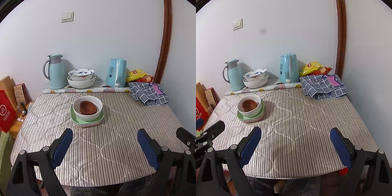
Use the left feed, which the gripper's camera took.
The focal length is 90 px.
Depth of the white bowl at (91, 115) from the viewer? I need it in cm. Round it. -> roughly 33cm
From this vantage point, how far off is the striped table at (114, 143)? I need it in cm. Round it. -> roughly 31cm
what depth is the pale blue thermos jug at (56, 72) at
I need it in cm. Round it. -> roughly 55cm
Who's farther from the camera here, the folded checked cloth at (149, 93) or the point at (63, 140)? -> the folded checked cloth at (149, 93)
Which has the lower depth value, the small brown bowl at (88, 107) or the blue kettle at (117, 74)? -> the small brown bowl
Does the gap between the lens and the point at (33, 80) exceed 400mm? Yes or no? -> yes
